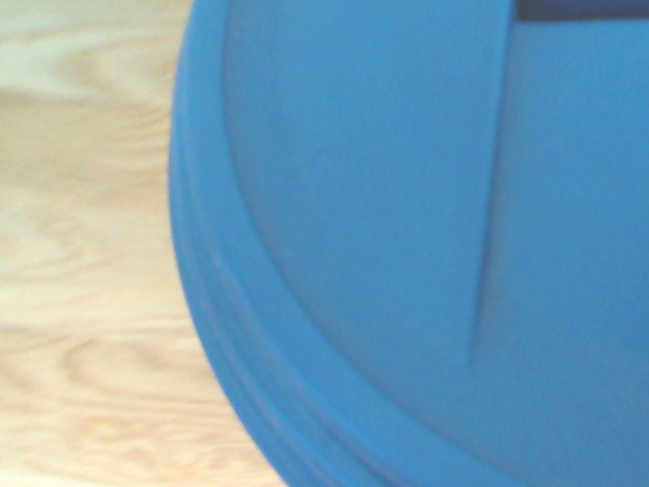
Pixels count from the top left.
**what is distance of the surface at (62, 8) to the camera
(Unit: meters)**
0.416 meters

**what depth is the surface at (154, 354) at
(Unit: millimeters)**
341 millimeters

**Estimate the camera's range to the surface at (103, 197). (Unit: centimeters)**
37.4 centimeters

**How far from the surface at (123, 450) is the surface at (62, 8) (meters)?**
0.200 meters

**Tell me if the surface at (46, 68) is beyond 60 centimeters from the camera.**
no

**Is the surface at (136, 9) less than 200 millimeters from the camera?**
no

